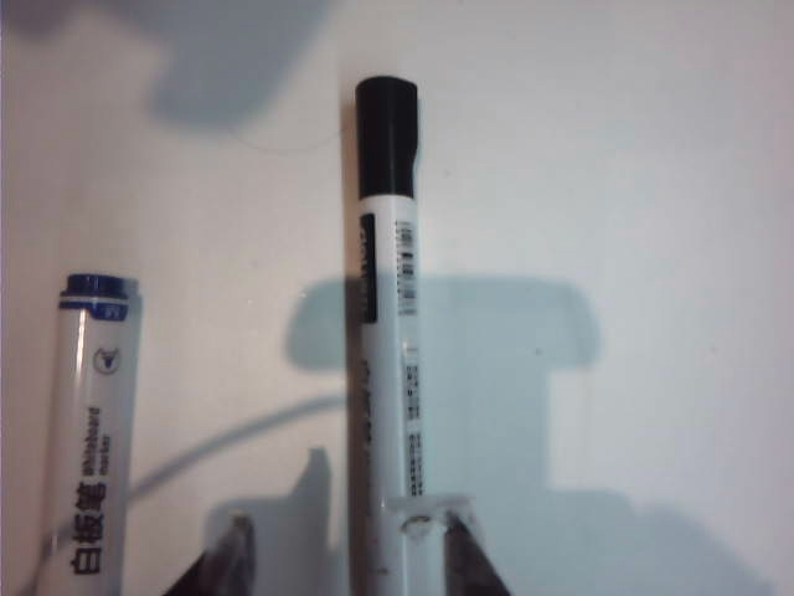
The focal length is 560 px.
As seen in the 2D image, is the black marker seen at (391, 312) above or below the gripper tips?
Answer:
above
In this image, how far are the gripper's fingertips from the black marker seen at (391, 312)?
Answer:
0.065 metres
